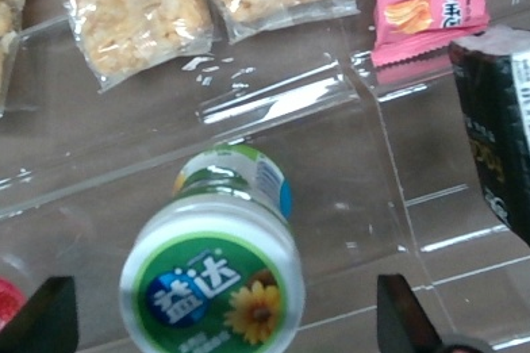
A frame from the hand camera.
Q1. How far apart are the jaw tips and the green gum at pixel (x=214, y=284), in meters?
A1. approximately 0.006 meters

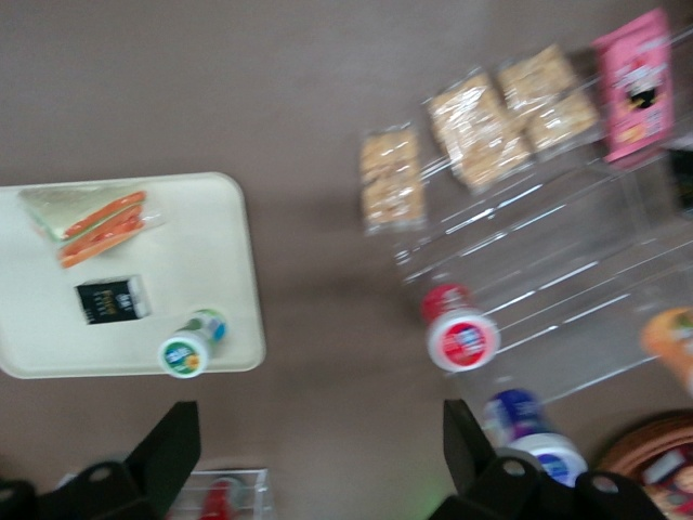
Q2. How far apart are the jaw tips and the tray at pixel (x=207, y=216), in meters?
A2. approximately 0.405 meters

